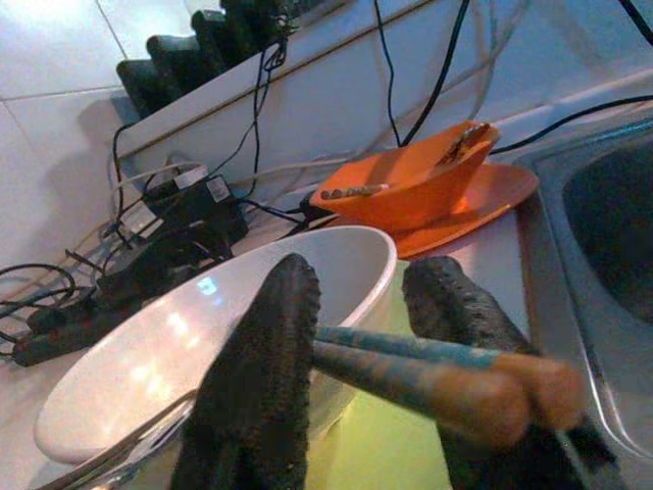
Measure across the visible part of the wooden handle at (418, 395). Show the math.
Physical size ≈ 2.8 cm
Opposite edges: (350, 384), (529, 415)
Size in pixels = √((529 − 350)² + (415 − 384)²) = 182 px
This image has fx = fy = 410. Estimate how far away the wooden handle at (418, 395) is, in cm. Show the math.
Distance = focal length × physical size / size in pixels = 410 × 2.8 / 182 = 6.3 cm
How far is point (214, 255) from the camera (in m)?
0.521
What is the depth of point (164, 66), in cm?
67.2
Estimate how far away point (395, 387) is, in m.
0.063
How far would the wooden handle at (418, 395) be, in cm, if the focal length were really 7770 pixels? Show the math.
Distance = focal length × physical size / size in pixels = 7770 × 2.8 / 182 = 119.5 cm
